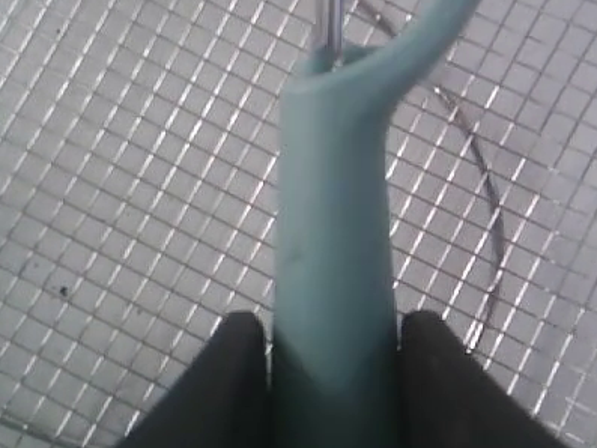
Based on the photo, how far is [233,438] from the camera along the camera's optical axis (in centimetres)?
8.8

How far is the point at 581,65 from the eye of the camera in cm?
17.0

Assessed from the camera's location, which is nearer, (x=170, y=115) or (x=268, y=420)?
(x=268, y=420)

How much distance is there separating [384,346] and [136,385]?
87mm

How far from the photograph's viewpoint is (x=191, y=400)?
0.302 feet

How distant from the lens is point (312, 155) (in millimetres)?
102

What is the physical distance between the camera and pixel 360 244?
10.1 cm

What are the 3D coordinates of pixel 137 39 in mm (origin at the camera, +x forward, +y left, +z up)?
(174, 38, 44)

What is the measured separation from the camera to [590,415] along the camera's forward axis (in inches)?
6.83

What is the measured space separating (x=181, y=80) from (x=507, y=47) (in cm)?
7.7

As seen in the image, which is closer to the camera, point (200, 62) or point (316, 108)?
point (316, 108)

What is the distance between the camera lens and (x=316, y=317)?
99mm

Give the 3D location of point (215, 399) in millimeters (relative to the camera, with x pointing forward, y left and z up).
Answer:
(92, 10, -21)

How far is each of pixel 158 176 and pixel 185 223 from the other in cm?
1.3

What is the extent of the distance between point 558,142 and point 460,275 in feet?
0.13

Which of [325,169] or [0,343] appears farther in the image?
[0,343]

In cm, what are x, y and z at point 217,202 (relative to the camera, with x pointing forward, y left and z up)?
(17.2, 1.9, 0.5)

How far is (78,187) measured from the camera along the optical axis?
173 mm

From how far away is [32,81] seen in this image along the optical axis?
0.17 m

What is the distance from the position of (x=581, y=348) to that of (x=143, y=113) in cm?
11.6

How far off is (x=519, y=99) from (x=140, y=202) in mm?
92
